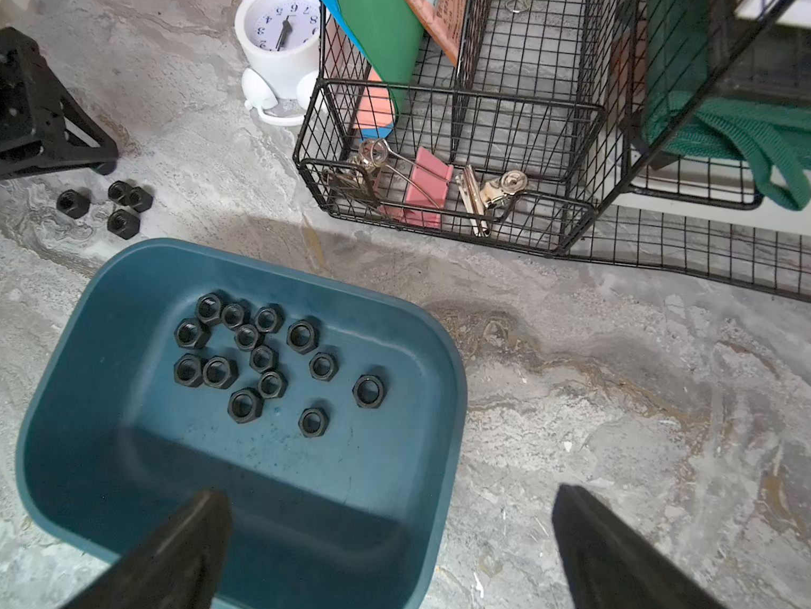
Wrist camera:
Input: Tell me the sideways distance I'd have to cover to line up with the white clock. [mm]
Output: left: 108
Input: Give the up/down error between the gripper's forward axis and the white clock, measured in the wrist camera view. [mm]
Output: up: 162
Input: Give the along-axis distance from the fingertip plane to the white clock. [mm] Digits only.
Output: 331
